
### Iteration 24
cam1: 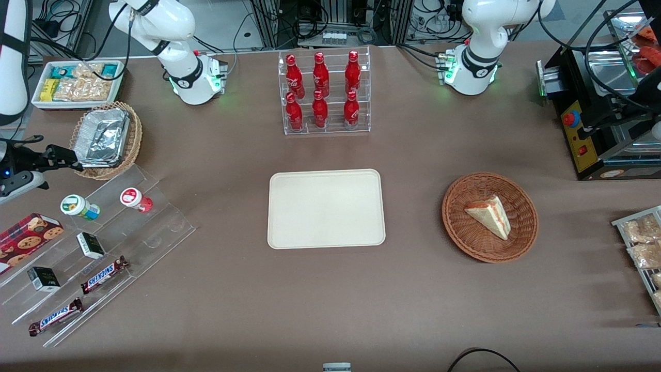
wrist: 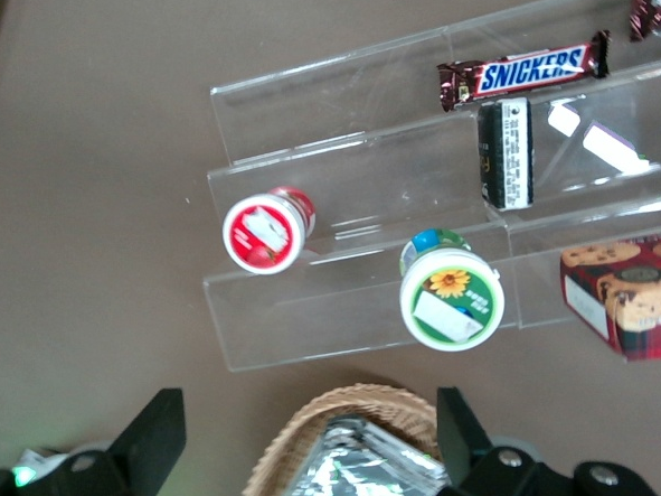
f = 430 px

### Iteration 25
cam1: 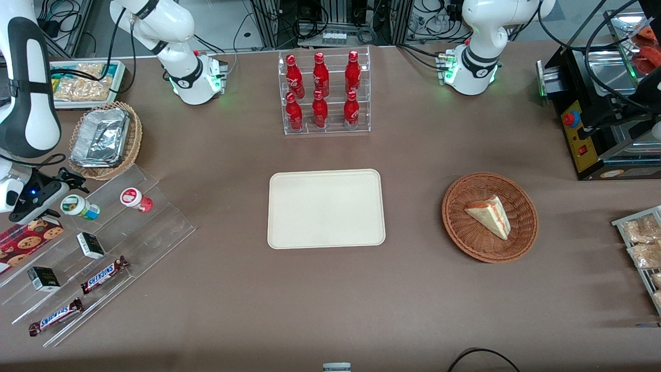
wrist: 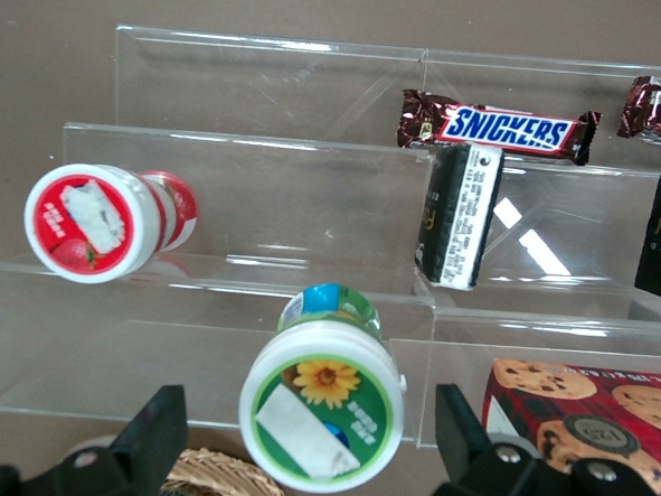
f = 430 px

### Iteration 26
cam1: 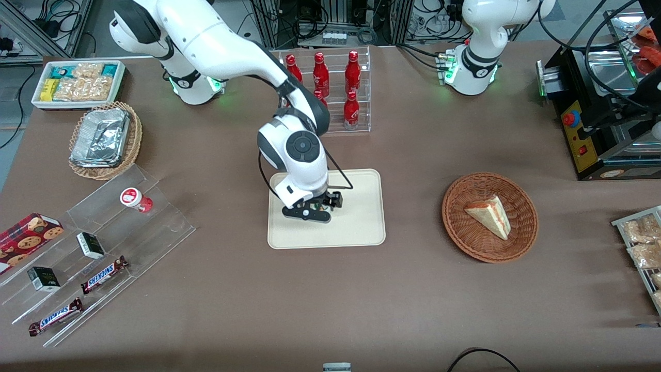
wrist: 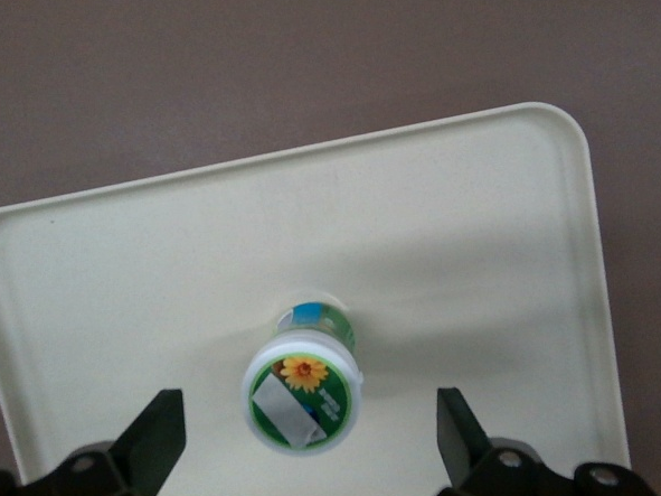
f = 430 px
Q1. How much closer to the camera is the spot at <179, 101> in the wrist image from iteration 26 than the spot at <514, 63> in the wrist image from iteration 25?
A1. 3.1 inches

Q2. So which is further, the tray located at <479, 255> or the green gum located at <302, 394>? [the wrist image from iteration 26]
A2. the tray

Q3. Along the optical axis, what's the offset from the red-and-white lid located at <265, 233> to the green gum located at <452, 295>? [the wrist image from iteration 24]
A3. -2.7 inches

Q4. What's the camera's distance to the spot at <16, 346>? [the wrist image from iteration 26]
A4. 10.9 inches

